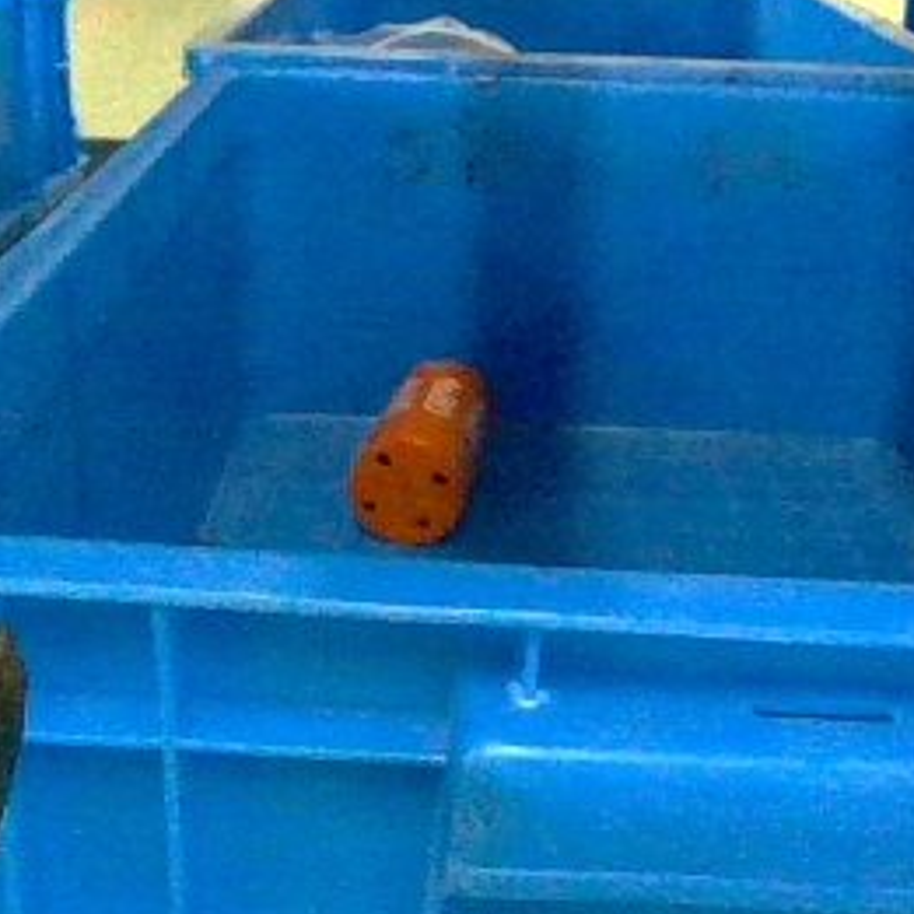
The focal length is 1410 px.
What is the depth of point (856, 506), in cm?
57.2
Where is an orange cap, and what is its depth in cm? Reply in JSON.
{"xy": [421, 453], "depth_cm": 51.6}
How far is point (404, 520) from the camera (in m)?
0.53
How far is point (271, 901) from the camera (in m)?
0.21
